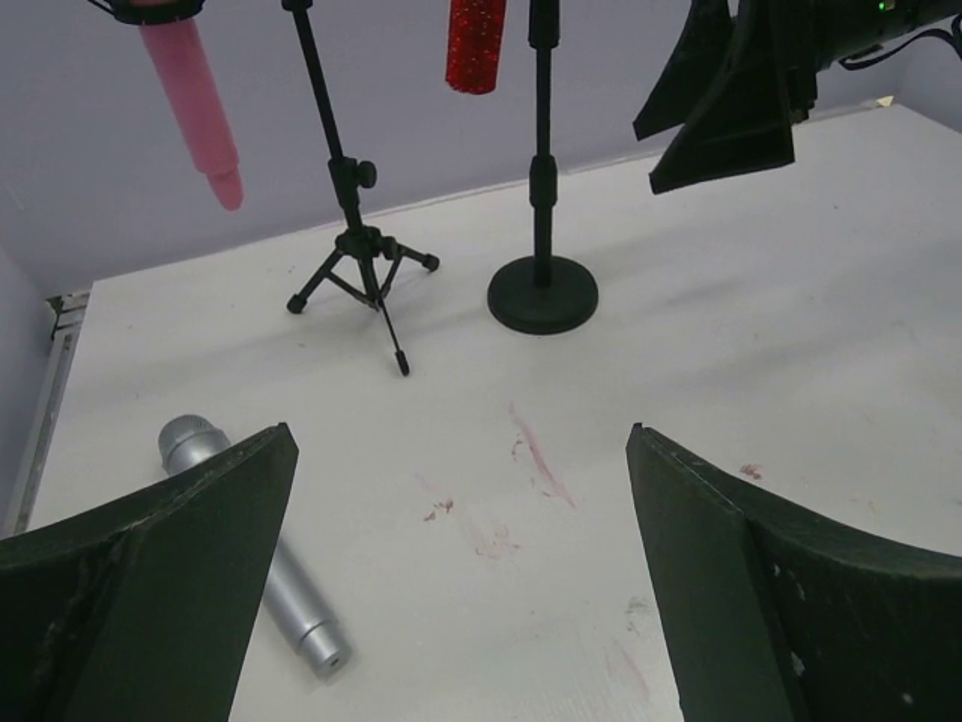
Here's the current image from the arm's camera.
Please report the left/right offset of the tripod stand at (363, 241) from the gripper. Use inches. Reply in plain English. Compared with the fingertips, the tripod stand at (363, 241) sits off to the side by 4 in left.
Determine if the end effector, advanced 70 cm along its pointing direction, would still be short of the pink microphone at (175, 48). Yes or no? No
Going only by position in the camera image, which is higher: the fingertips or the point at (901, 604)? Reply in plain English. The fingertips are higher in the camera image.
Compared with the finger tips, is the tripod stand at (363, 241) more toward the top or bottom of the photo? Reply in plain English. The tripod stand at (363, 241) is nearer the top of the photo than the finger tips.
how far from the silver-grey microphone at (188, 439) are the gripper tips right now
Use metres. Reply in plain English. Measured from the fingertips, the silver-grey microphone at (188, 439) is 0.36 m away.
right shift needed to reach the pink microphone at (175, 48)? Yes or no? No
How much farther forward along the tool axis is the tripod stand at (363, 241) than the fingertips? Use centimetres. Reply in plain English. Depth-wise, along the approach, the tripod stand at (363, 241) lies in front of the fingers by 34 cm.
